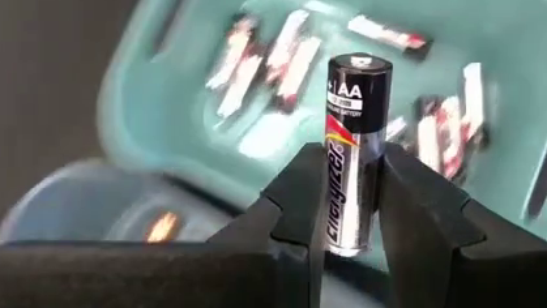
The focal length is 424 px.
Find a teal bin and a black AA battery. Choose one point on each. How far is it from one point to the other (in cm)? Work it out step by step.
Teal bin: at (285, 55), depth ≈ 25.8 cm
Black AA battery: at (351, 147), depth ≈ 10.0 cm
Difference in the image plane ≈ 4.4 cm
Depth difference = 25.8 - 10.0 = 15.8 cm
Distance = √(difference in the image plane² + depth difference²) = √(4.4² + 15.8²) = 16.4 cm
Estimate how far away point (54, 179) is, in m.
0.187
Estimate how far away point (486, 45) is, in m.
0.245
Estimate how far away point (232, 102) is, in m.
0.260
